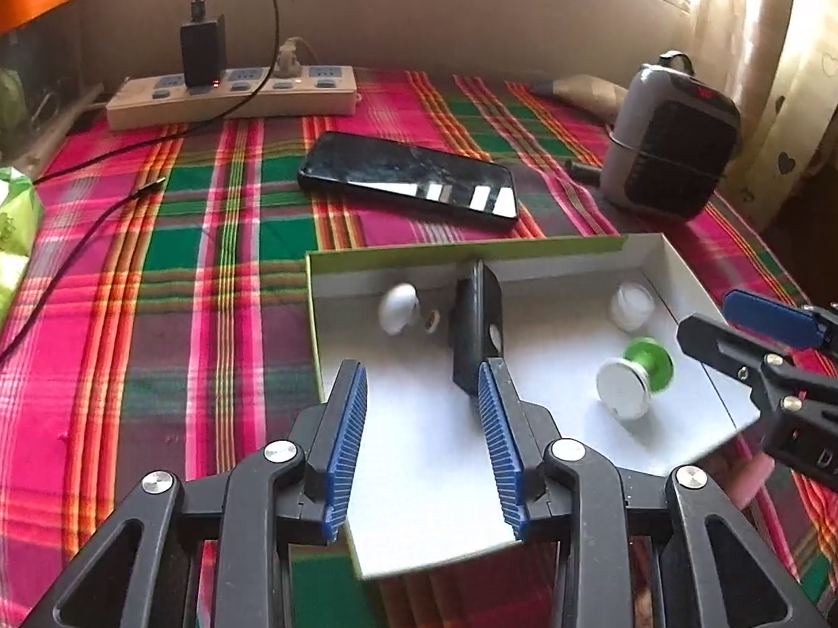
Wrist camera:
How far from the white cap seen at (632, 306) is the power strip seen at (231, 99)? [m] 0.366 meters
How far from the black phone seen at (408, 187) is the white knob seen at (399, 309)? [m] 0.119 meters
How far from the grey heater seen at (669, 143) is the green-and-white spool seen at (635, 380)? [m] 0.214 meters
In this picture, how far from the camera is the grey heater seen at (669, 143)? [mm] Close to 286 millimeters.
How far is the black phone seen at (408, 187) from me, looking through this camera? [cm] The depth is 29.1 centimeters.
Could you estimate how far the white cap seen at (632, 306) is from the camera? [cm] 23.3 centimeters.
